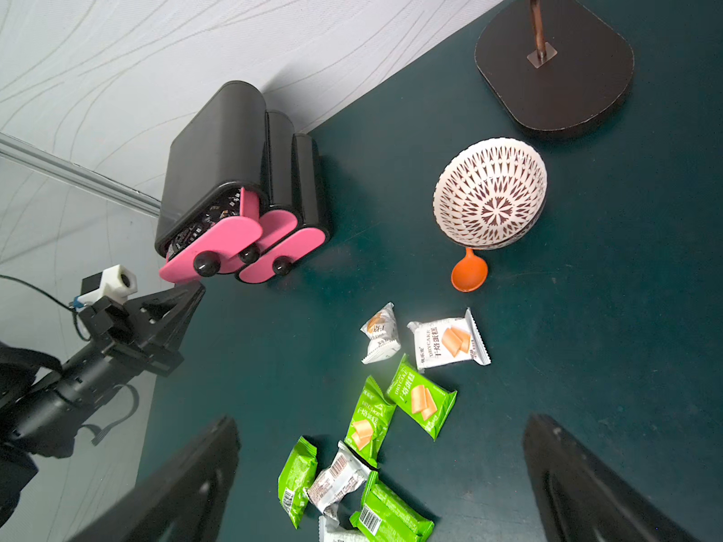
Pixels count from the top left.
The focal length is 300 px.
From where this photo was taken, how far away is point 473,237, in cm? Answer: 33.2
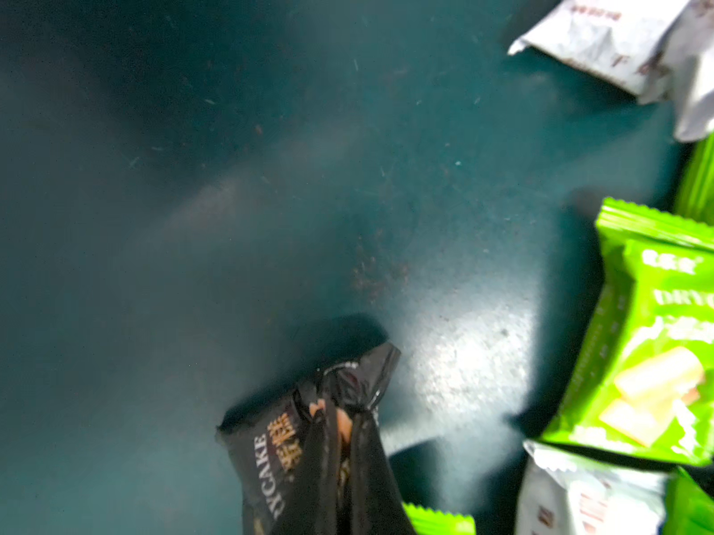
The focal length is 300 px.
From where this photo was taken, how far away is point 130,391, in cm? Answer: 10.9
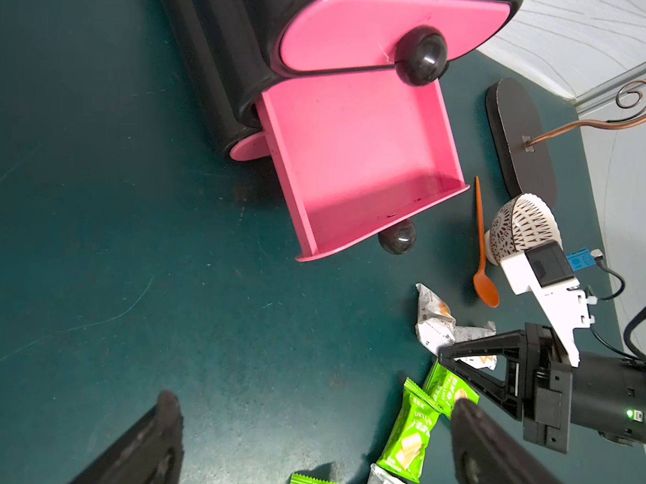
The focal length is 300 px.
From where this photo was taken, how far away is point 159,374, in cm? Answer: 21.6
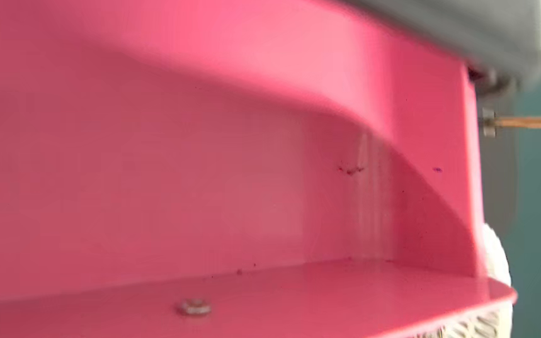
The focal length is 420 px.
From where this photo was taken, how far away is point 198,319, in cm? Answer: 8.7
